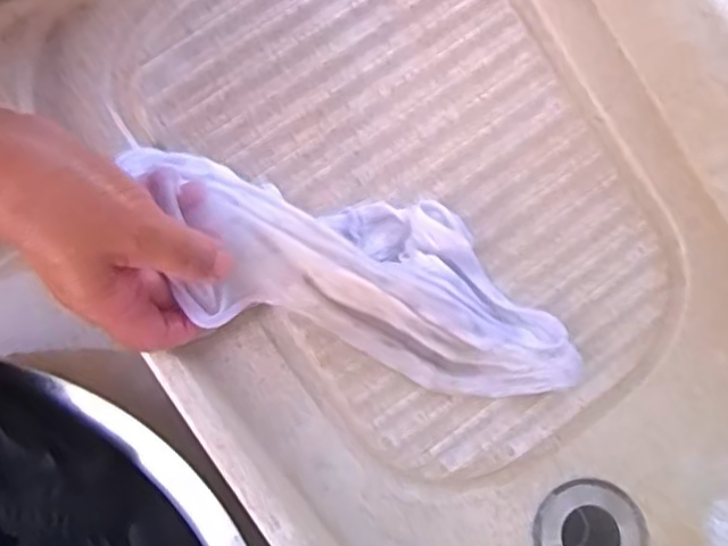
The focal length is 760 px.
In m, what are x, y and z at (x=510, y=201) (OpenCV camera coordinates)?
(0.085, -0.041, 0.437)

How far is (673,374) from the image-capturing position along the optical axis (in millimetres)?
450

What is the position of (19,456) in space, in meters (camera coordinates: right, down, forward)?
(-0.171, 0.091, 0.376)

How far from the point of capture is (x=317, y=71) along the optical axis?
0.42 meters

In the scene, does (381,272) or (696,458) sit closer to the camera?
(381,272)

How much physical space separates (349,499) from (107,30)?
11.35 inches

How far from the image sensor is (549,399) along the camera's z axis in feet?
1.43

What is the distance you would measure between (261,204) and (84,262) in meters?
0.11

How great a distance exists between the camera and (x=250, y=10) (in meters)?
0.41

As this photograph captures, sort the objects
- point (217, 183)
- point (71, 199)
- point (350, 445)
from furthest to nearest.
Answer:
point (350, 445) > point (217, 183) > point (71, 199)

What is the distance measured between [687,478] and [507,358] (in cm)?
12.9

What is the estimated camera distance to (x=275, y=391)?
1.378ft

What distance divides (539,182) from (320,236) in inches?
5.37

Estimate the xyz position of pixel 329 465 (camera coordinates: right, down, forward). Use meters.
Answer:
(-0.019, 0.108, 0.423)

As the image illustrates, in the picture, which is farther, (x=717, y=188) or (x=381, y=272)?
(x=717, y=188)

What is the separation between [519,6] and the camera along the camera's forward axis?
17.34 inches

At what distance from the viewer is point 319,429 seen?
1.388 feet

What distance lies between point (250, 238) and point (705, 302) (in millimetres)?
275

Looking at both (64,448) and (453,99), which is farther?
(453,99)

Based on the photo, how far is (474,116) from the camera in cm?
43.4

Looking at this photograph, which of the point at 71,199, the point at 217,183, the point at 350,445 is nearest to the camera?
the point at 71,199

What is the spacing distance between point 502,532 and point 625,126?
249 mm

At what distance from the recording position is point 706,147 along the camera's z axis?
43.4cm
